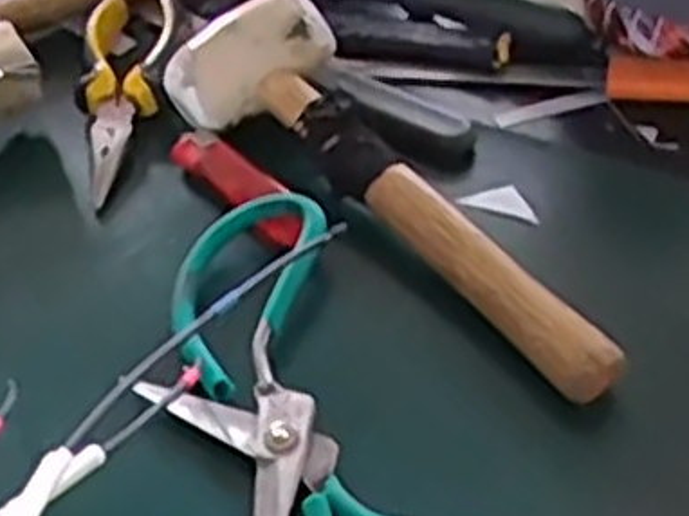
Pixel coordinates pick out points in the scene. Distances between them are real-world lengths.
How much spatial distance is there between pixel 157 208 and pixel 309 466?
17.2cm

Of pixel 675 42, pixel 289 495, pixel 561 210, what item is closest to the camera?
pixel 289 495

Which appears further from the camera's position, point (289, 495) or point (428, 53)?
point (428, 53)

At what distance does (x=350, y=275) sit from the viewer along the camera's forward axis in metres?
0.516

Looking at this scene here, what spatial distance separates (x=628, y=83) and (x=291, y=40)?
0.539ft

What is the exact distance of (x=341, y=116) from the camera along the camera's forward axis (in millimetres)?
520

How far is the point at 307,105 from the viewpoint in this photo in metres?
0.531

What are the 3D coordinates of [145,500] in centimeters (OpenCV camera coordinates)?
(-7.0, 8.5, 41.4)

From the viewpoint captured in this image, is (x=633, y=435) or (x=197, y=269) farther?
(x=197, y=269)

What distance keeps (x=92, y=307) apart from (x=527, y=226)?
18.4cm

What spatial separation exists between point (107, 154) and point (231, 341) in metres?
0.140

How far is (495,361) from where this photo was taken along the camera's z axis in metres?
0.466

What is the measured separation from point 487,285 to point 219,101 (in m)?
0.170

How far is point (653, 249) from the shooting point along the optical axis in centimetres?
49.7

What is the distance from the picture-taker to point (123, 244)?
51.5 cm

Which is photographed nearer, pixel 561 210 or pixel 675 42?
pixel 561 210

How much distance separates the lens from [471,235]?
0.468 m

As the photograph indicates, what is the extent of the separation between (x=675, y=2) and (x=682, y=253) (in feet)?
0.527

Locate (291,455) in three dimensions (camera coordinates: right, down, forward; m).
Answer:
(-0.018, 0.068, 0.408)

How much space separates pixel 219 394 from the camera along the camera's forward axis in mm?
438

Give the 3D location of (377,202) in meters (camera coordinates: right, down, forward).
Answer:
(0.014, -0.023, 0.494)

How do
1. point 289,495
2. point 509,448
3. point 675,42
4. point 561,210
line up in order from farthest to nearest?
point 675,42
point 561,210
point 509,448
point 289,495

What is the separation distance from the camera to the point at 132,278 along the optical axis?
1.634 feet
